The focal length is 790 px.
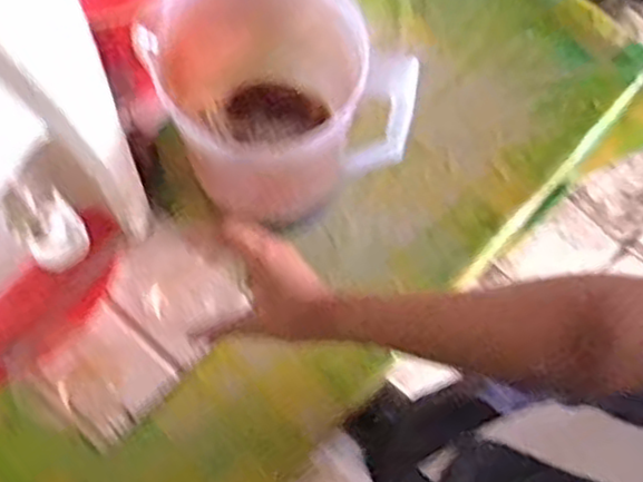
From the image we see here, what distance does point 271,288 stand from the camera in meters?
0.64

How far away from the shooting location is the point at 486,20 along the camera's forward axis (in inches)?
34.21

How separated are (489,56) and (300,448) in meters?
0.46

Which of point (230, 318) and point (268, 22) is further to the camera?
point (268, 22)

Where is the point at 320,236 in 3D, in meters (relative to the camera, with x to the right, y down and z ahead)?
(-0.002, -0.004, 0.810)

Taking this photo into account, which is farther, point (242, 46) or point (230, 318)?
point (242, 46)

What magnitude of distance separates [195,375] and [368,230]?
22.4 centimetres

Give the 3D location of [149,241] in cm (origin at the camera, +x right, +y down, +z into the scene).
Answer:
(-17.0, 0.0, 77.1)

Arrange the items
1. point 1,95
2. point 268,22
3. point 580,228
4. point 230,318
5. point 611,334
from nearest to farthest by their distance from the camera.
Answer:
point 1,95 → point 611,334 → point 230,318 → point 268,22 → point 580,228

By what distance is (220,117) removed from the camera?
751 millimetres

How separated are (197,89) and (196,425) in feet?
1.07

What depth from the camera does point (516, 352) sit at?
0.55m

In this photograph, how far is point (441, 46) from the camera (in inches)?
34.26

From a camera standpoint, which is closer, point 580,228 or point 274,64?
point 274,64

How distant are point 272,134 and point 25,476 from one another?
40.5cm

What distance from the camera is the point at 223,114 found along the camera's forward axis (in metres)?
0.75

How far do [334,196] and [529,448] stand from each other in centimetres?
49.2

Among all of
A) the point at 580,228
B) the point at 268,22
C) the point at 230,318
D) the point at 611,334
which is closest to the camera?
the point at 611,334

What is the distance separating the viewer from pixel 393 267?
2.603ft

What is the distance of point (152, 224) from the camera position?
77.4 cm

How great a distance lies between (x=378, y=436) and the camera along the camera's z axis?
0.72 m

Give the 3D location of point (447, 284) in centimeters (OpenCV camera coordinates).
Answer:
(12.3, 4.4, 78.1)

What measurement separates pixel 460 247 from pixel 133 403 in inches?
13.98
